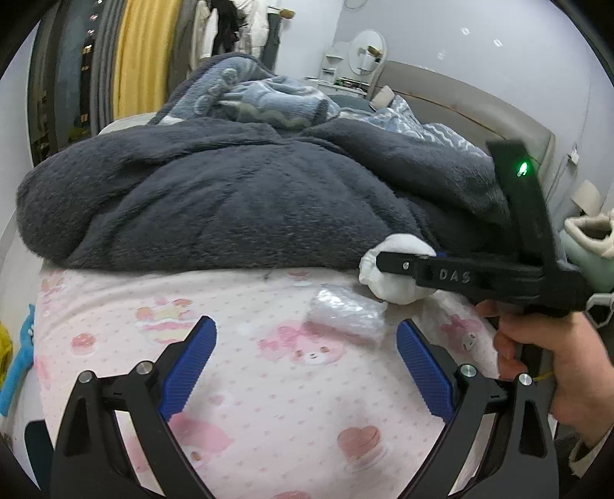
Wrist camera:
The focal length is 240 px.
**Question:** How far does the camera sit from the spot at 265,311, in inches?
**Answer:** 7.5 in

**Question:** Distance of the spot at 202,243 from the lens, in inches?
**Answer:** 7.4 in

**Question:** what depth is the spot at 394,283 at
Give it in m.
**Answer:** 0.194 m

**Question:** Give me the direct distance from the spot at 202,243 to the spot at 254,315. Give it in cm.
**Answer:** 7.6 cm

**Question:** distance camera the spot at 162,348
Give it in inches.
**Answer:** 5.5 in

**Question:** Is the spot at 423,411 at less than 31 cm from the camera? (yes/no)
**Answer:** yes

